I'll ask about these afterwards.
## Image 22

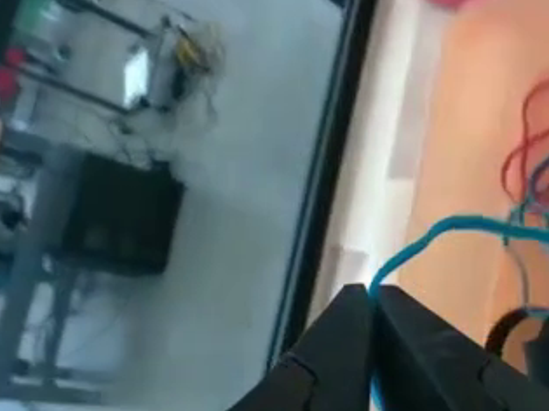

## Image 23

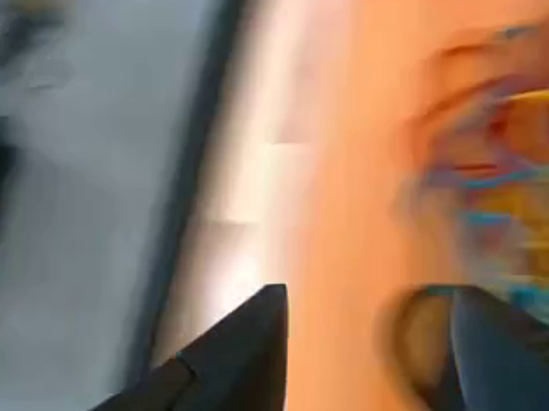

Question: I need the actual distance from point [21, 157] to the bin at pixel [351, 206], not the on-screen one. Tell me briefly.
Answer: About 2.57 metres, straight-line.

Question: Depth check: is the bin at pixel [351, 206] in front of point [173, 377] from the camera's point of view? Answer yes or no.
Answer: no

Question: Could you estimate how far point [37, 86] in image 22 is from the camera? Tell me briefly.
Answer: Roughly 3.46 metres.

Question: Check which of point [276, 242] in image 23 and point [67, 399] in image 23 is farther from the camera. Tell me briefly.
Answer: Point [67, 399] in image 23.

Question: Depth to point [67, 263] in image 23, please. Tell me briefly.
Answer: Looks like 2.16 metres.

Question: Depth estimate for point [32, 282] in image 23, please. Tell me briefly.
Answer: The camera is 2.29 metres from point [32, 282] in image 23.

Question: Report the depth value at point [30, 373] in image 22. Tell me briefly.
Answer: Close to 3.07 metres.

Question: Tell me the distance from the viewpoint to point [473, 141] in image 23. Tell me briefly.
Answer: Approximately 0.27 metres.

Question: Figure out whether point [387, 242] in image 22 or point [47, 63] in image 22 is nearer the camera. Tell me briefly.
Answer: That's point [387, 242] in image 22.

